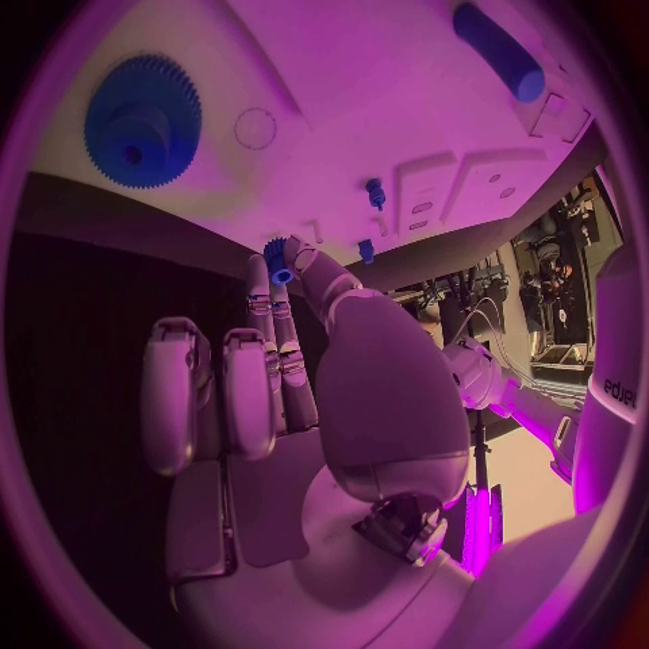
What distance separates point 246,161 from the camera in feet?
0.303

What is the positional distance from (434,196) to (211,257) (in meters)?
0.252

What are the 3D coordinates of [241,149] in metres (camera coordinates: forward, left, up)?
(0.083, 0.046, 0.083)

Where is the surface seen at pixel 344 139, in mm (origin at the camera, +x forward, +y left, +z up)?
(93, -16, 94)

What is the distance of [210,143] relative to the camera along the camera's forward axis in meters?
0.072

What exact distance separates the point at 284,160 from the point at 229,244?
0.352ft

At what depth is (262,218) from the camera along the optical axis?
15.1 cm

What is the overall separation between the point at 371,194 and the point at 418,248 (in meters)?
0.210

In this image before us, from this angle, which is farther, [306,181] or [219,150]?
[306,181]

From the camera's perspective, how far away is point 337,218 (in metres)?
0.178

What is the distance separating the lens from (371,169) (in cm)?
12.0

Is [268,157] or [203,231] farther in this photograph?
[203,231]

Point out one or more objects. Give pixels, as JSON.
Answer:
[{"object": "blue gear", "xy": [141, 122]}]

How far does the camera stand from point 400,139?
0.093 meters

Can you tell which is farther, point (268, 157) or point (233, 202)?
point (233, 202)

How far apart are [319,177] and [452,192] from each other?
0.468ft

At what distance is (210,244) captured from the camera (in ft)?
0.537

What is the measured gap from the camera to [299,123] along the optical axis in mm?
78
